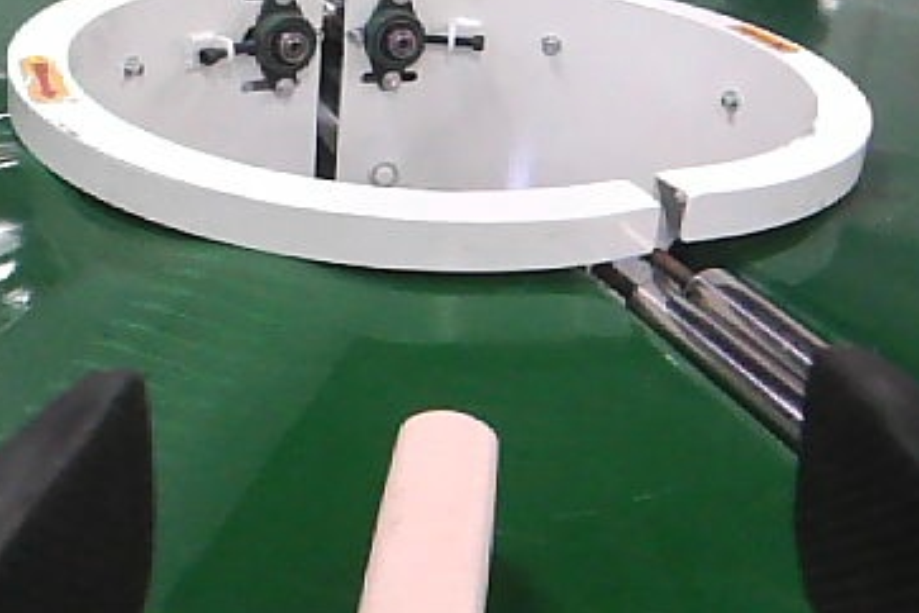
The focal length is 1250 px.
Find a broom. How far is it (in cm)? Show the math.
Position in the image: (424, 586)
Edges: (364, 592), (484, 609)
Size in the image = √((484 - 364)² + (609 - 592)²) = 121 px
Real size ≈ 3.7 cm
Depth = focal length · real size / size in the image = 1250 · 3.7 / 121 = 38.2 cm
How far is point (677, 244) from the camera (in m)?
0.78
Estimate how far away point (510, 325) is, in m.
0.66
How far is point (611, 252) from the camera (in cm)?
72.1
